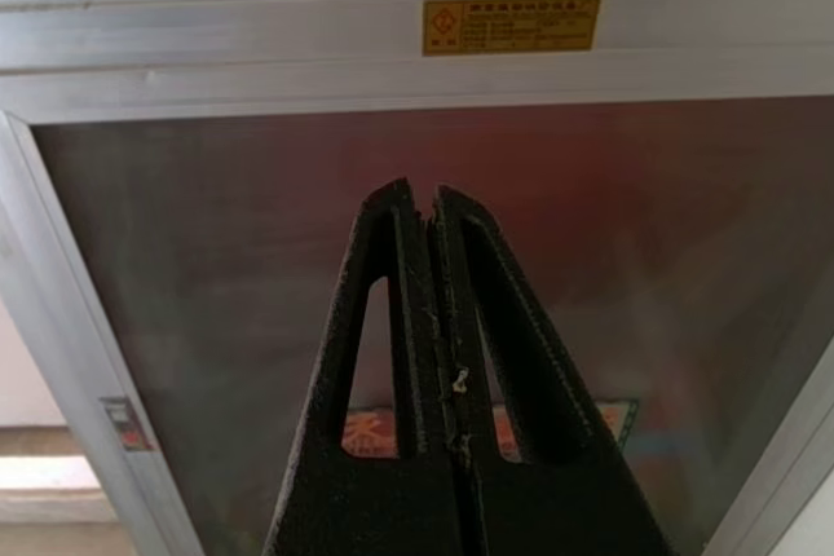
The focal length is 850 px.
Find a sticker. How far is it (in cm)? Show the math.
Position in the image: (519, 22)
Endpoints: (423, 27), (595, 22)
Size in the image = √((595 - 423)² + (27 - 22)²) = 172 px
Actual size ≈ 9.1 cm
Depth = focal length × actual size / size in the image = 850 × 9.1 / 172 = 45.0 cm
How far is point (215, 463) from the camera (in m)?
0.791
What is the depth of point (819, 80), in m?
0.472
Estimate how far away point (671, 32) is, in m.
0.451
